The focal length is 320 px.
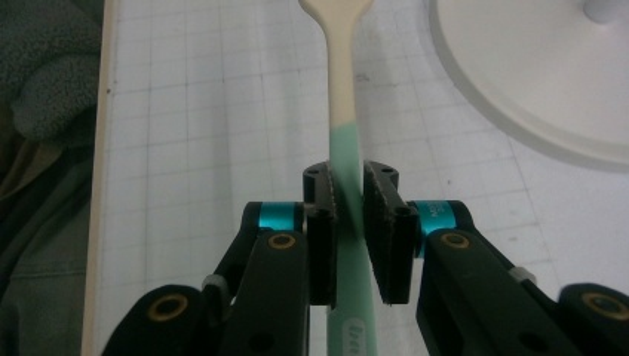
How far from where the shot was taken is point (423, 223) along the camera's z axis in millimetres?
73

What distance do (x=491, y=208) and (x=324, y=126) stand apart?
0.11 meters

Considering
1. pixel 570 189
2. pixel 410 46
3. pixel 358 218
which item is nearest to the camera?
pixel 358 218

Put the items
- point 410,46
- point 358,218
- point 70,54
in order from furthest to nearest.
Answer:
1. point 70,54
2. point 410,46
3. point 358,218

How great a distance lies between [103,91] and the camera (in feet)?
0.67

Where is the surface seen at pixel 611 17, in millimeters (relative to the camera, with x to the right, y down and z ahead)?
(183, -99, 198)

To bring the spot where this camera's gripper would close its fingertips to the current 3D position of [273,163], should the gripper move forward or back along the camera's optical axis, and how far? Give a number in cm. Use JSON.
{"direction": "forward", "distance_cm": 7.6}

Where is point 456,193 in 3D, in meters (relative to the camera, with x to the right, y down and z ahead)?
(0.080, 0.009, 0.182)

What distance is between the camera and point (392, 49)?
0.21m

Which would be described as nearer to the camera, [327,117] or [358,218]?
[358,218]

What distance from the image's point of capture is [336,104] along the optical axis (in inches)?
3.95

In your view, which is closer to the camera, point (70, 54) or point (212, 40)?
point (212, 40)

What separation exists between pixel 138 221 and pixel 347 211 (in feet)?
0.46

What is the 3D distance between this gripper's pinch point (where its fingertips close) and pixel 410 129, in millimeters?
101

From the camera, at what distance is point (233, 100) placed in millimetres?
201

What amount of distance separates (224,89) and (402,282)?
6.71 inches

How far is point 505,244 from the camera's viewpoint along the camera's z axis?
173 mm

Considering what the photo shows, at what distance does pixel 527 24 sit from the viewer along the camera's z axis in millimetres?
205

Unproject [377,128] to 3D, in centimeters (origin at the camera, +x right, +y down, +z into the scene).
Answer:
(3.8, -2.9, 19.5)

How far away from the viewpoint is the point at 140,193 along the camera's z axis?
183 mm

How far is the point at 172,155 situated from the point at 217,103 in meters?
0.04

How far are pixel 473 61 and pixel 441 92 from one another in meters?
0.03

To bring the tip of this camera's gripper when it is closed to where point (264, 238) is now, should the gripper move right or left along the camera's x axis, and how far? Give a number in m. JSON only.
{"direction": "left", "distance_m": 0.019}

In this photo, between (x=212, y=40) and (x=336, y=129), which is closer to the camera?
(x=336, y=129)

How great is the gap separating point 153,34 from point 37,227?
0.19 metres

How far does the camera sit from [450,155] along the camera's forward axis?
18.9 centimetres

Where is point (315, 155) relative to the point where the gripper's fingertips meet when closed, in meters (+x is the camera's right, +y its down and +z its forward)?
(-0.009, -0.019, 0.077)
